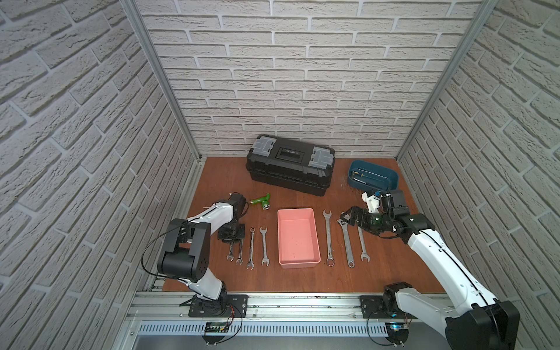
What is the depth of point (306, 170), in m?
0.94
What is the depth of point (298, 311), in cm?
74.9
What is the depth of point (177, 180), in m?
1.05
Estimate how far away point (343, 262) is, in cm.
85.8
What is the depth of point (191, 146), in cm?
117.2
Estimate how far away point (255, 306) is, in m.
0.77
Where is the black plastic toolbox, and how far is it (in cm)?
(272, 161), 97.2 cm
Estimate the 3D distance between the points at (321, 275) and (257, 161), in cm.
55.9
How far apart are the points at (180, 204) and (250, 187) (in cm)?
36.6
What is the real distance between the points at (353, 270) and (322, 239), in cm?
16.8
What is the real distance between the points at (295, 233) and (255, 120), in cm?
59.7
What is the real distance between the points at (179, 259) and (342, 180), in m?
0.86
